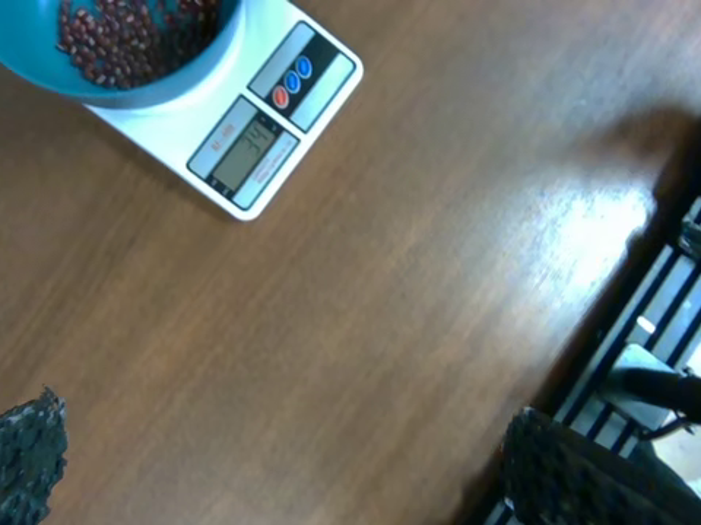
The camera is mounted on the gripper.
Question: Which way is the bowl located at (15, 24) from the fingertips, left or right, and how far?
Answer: Left 6.8 inches

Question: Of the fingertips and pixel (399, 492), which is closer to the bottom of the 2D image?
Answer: Pixel (399, 492)

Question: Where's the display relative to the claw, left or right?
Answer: Left

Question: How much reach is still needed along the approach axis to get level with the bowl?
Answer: Approx. 10.1 inches

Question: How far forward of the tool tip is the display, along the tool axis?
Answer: Approx. 11.0 inches

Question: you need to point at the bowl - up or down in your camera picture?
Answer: Up

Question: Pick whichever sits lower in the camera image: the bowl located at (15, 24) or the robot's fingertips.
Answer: The robot's fingertips

